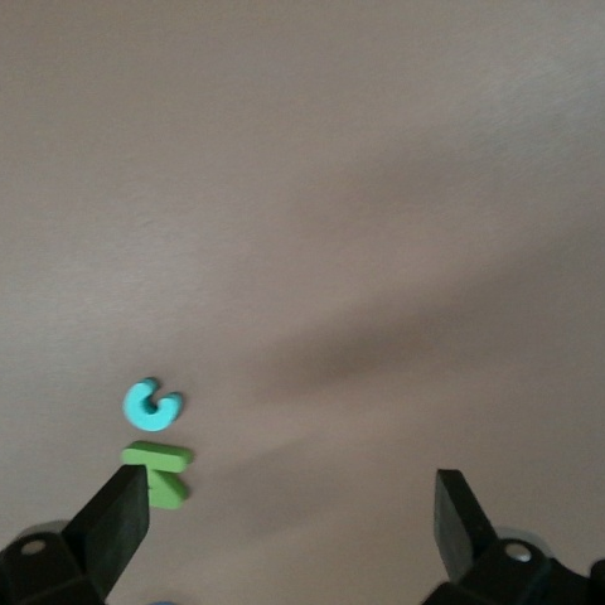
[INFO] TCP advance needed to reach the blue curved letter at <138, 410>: 7.5 cm
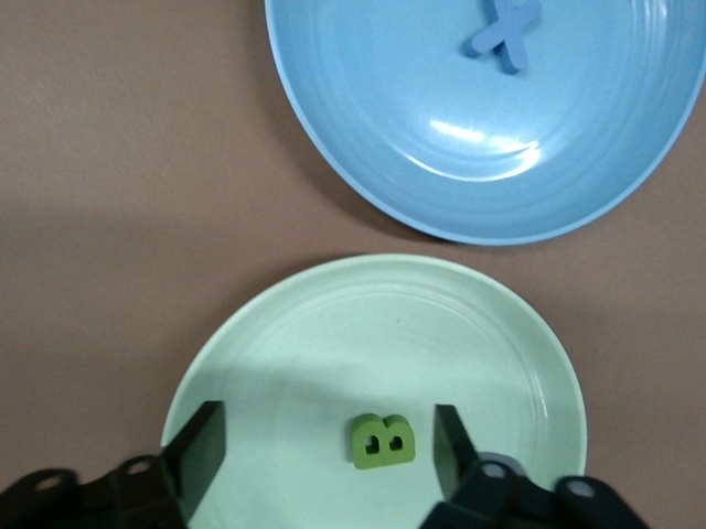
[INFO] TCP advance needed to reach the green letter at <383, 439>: 3.7 cm
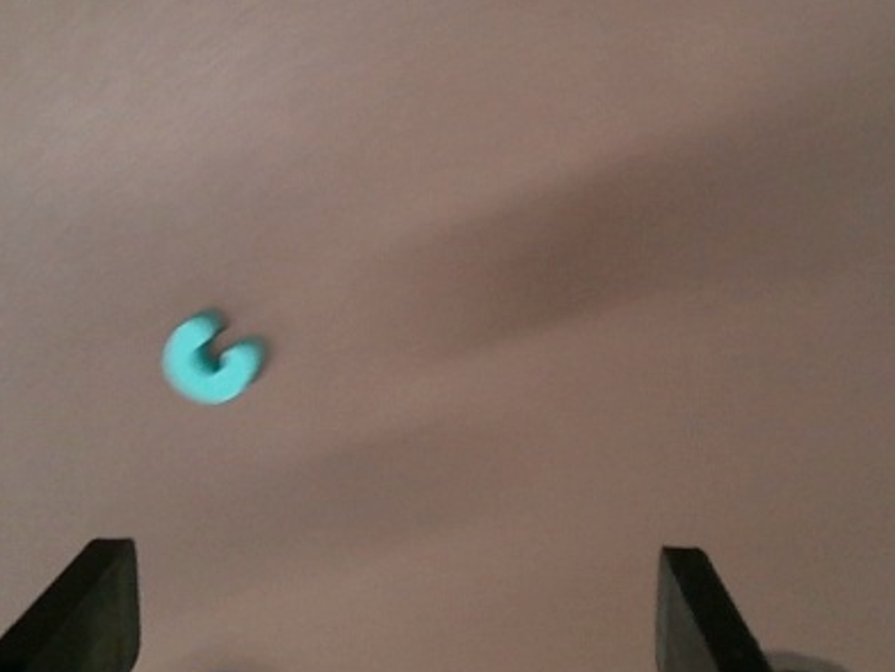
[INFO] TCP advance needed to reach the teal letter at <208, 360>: 10.2 cm
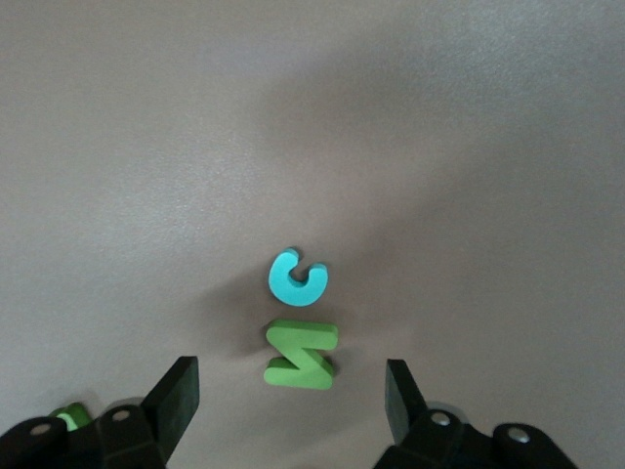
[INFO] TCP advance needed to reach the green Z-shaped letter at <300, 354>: 0.9 cm
